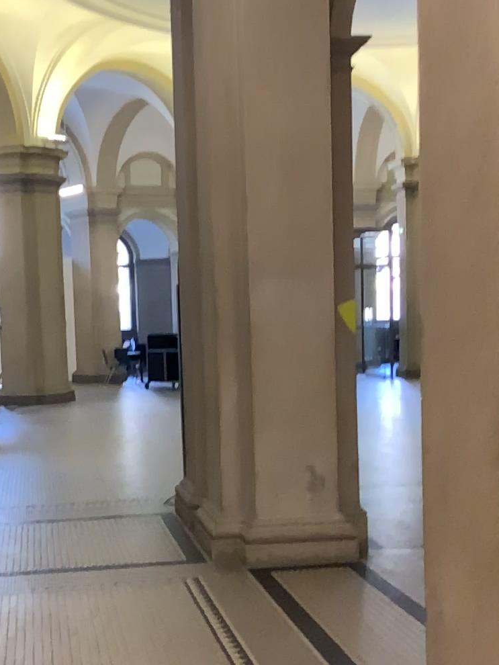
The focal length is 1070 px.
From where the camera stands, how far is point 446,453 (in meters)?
2.89

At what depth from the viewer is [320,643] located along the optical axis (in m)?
4.75

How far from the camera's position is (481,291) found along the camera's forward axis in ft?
9.13

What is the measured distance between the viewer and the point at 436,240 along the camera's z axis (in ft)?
9.37

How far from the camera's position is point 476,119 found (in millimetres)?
2731

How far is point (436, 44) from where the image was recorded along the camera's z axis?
2.94 metres

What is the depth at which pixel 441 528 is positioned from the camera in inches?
115

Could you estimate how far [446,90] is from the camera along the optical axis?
2.85 metres
